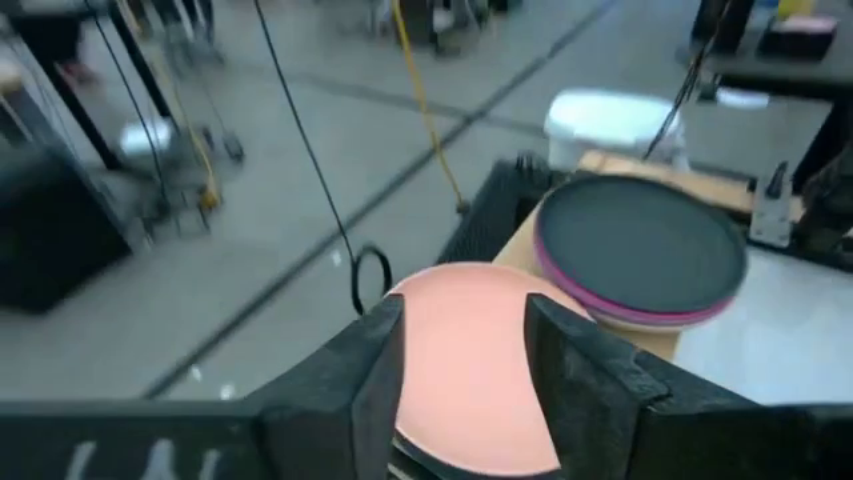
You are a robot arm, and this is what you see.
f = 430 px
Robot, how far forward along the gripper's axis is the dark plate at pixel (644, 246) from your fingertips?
about 0.300 m
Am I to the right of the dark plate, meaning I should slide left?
no
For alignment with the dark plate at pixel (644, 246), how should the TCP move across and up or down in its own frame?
right: 0.199 m, then down: 0.090 m
